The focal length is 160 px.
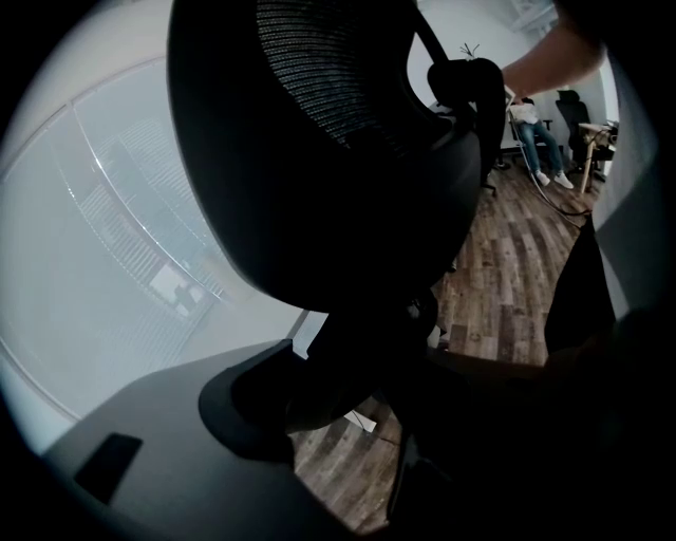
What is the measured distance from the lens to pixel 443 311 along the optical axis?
3.131 feet

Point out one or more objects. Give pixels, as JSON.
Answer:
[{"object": "backrest", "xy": [317, 136]}]

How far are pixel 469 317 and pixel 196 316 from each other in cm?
152.1

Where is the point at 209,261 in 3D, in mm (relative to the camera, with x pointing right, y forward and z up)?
(-599, 631, 32)

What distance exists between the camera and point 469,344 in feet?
2.400

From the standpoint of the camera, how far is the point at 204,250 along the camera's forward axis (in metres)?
0.613

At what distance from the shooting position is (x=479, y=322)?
2.533 ft

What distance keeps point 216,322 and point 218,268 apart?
0.831ft

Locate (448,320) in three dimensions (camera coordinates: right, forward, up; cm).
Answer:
(72.8, 89.6, -34.5)

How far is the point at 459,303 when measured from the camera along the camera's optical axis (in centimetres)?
91.6

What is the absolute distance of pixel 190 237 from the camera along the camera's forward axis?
562mm

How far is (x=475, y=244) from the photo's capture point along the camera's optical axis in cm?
110.3

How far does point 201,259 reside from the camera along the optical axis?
1.976 feet
